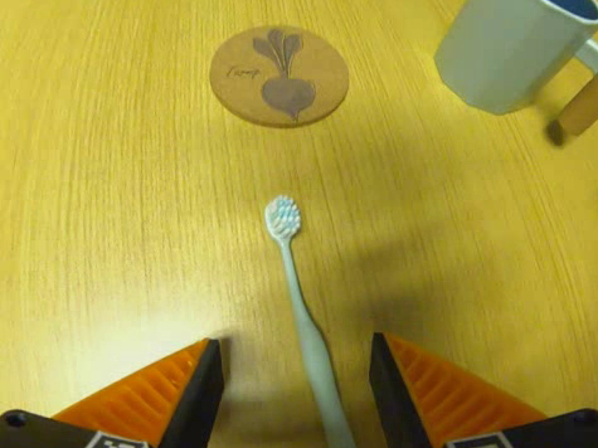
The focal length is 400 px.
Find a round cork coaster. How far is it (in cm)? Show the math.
Pixel: (277, 77)
Endpoints: (209, 76), (346, 76)
Size in the image = 346 - 209 = 137 px
Actual size ≈ 8.0 cm
Depth = focal length · actual size / size in the image = 400 · 8.0 / 137 = 23.4 cm
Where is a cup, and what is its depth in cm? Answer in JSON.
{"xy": [529, 20], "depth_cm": 16.8}
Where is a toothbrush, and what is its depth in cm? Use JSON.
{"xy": [282, 218], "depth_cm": 18.0}
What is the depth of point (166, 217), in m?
0.178
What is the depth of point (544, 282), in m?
0.187
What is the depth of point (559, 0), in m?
0.190
